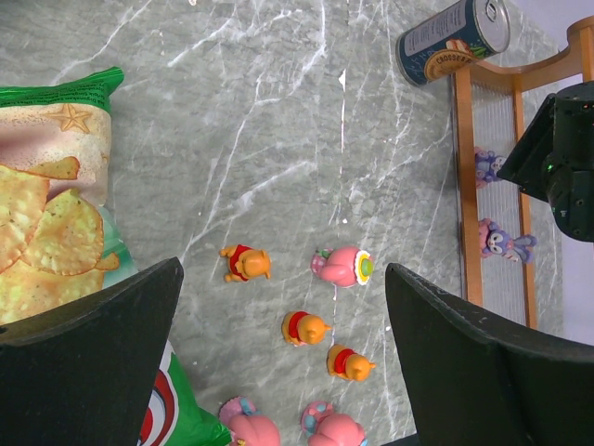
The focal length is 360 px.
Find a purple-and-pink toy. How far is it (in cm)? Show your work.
Position in the image: (327, 427)
Endpoints: (301, 423), (358, 423)
Size in pixels = 358 − 301 = 57 px
Real size ≈ 5.6 cm
Depth = focal length × real size / size in pixels = 360 × 5.6 / 57 = 35.4 cm
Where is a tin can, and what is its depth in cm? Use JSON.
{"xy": [467, 32], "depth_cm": 39.0}
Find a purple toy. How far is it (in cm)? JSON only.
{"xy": [487, 162], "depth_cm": 51.7}
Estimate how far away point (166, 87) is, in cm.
30.1
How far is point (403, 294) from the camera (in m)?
0.121
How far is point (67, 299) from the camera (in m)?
0.179
